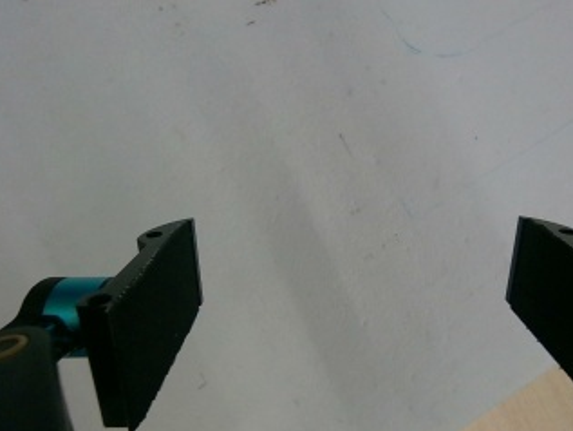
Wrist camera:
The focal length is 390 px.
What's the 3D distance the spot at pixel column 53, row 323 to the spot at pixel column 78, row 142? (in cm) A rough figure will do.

18 cm

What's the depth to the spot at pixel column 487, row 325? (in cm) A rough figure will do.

23 cm

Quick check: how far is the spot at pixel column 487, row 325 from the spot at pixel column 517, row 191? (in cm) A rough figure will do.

8 cm

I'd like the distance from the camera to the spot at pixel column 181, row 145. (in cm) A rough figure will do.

22 cm

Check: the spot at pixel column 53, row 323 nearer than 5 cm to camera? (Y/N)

N

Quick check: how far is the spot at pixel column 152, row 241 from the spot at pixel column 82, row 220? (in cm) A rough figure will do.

16 cm

